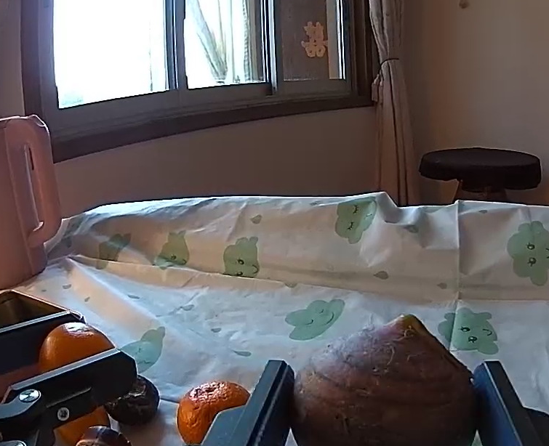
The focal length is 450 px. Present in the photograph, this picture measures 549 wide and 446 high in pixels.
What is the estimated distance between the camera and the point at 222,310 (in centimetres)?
39.4

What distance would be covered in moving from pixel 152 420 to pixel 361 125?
2239 mm

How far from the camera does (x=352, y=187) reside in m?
2.324

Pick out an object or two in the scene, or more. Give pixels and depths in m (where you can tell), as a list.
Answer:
- orange fruit (74, 345): 0.163 m
- brown taro-like bulb (385, 420): 0.086 m
- dark round fruit (137, 399)
- wrinkled tangerine (210, 410)

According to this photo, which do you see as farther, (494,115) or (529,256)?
(494,115)

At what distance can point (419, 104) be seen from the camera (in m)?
2.496

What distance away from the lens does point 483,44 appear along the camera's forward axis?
2147mm

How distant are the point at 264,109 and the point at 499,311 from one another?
164.6 centimetres

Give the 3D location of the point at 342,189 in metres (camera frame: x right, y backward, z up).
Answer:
(0.348, -2.275, 0.170)

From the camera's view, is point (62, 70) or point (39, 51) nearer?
point (39, 51)

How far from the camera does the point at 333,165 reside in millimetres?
2196

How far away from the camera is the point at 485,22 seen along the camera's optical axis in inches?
82.88

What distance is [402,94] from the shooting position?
2.305 metres

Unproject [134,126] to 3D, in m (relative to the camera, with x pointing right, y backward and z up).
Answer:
(-0.481, -1.438, 0.322)

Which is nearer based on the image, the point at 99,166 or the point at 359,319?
the point at 359,319

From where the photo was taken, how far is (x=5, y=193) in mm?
513

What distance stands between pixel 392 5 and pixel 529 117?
96.8cm

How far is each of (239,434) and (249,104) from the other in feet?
5.907
